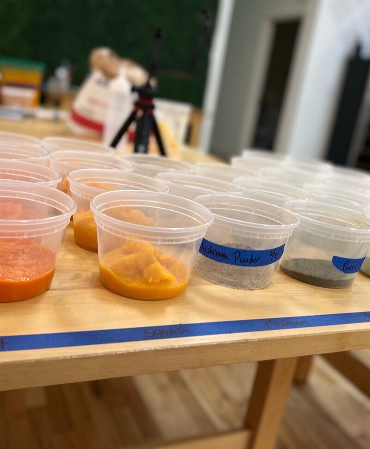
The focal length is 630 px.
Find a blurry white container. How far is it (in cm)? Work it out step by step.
Pixel: (117, 108)
Opposite edges: (116, 150), (122, 66)
Size in pixels = √((122 - 116)² + (150 - 66)²) = 84 px
True size ≈ 17.0 cm
Distance from the camera = focal length × true size / size in pixels = 630 × 17.0 / 84 = 127.5 cm
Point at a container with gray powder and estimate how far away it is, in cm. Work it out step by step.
Pixel: (243, 241)
Opposite edges: (216, 282), (267, 203)
Size in pixels = √((267 - 216)² + (282 - 203)²) = 94 px
True size ≈ 10.5 cm
Distance from the camera = focal length × true size / size in pixels = 630 × 10.5 / 94 = 70.4 cm
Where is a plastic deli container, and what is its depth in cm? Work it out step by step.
Pixel: (148, 242)
Opposite edges: (98, 237), (199, 246)
Size in pixels = √((199 - 98)² + (246 - 237)²) = 101 px
True size ≈ 10.6 cm
Distance from the camera = focal length × true size / size in pixels = 630 × 10.6 / 101 = 66.1 cm
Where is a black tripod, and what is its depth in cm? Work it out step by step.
Pixel: (148, 97)
Opposite edges: (114, 147), (203, 9)
Size in pixels = √((203 - 114)² + (147 - 9)²) = 164 px
True size ≈ 26.8 cm
Distance from the camera = focal length × true size / size in pixels = 630 × 26.8 / 164 = 103.0 cm
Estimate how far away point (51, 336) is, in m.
0.585
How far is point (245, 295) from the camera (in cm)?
68.7
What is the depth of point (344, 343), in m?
0.668
